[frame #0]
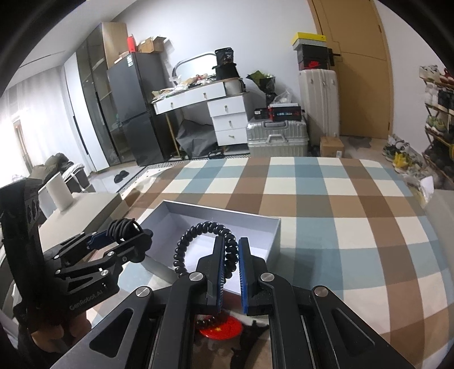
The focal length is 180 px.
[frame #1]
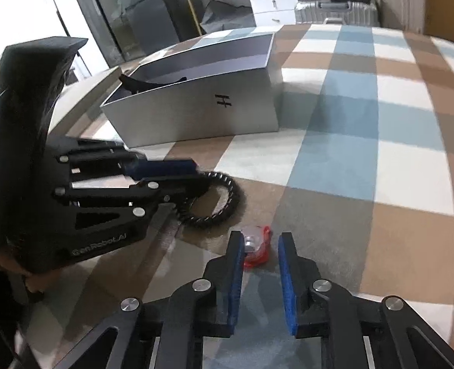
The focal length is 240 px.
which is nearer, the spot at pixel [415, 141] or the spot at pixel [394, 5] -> spot at pixel [415, 141]
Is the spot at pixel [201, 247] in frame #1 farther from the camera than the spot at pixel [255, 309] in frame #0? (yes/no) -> yes
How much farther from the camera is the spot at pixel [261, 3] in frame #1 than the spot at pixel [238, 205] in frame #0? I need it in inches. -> 36.9
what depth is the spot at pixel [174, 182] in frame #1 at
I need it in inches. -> 6.5
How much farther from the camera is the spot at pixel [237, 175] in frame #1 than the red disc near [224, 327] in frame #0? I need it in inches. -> 2.1
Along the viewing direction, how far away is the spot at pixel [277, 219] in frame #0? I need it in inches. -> 7.3
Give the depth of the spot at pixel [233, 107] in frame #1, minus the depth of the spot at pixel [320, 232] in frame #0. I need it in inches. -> -1.5
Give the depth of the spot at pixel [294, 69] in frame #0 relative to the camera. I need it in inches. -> 52.9
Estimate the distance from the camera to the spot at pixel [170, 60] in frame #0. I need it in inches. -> 62.7
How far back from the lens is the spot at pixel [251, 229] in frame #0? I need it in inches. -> 8.4
